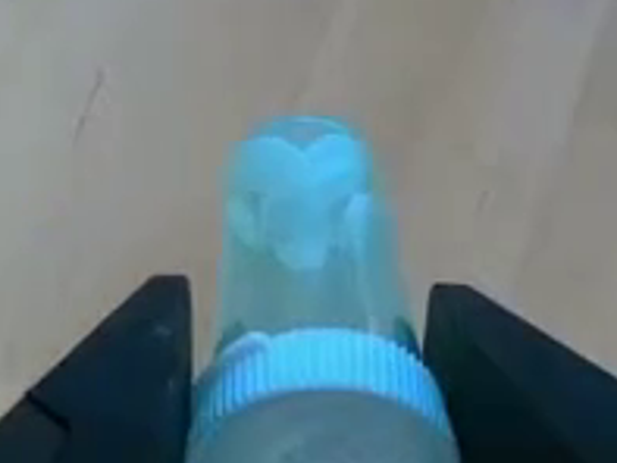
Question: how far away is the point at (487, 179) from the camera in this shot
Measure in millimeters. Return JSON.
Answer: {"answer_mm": 369}

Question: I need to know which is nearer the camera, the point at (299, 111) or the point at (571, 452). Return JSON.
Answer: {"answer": "point at (571, 452)"}

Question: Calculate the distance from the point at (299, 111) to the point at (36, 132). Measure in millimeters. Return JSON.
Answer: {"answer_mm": 92}

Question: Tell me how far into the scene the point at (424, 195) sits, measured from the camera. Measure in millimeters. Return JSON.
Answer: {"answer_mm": 364}

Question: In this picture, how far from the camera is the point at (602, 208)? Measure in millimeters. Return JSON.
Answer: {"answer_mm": 377}

